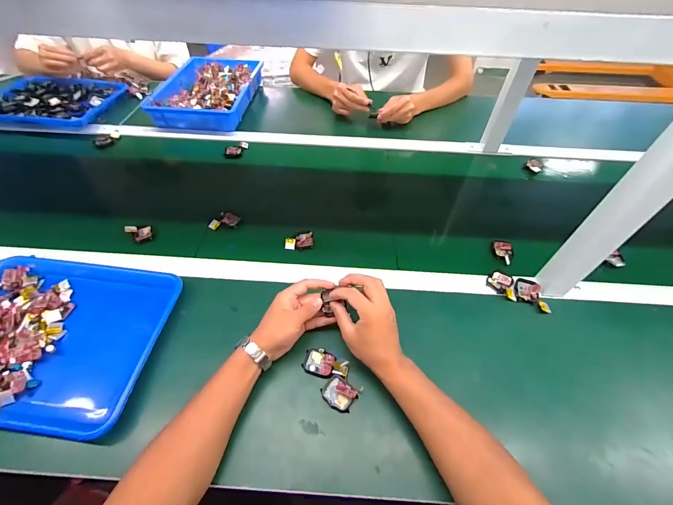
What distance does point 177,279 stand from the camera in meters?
0.530

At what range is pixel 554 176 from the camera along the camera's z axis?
74.2cm

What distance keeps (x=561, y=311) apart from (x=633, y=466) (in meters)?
0.213

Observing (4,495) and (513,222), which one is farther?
(513,222)

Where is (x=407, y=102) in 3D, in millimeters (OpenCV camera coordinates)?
(184, -391, 831)

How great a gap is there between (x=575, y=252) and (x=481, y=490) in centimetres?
36.2

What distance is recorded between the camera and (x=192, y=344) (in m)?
0.504

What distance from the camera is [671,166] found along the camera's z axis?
1.157 ft

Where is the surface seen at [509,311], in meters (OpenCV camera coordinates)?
(0.290, 0.099, 0.536)

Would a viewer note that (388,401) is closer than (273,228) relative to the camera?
Yes

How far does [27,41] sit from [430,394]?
1.479m

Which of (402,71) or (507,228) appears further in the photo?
(402,71)

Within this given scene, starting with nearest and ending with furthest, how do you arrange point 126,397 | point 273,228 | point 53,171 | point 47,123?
point 126,397 < point 273,228 < point 53,171 < point 47,123

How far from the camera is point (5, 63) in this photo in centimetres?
98.5

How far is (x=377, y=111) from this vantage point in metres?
0.846

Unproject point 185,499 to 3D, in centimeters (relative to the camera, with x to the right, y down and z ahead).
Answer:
(-16.4, 27.0, 34.8)

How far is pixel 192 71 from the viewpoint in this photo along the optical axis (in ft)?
3.184

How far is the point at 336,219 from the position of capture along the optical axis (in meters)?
1.374

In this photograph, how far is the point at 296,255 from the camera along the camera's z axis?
2.024ft

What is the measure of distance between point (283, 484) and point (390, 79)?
109.9cm

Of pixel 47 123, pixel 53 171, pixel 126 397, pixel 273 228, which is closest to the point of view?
pixel 126 397

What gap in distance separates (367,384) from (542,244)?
2.079ft

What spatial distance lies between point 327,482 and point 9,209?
821 millimetres
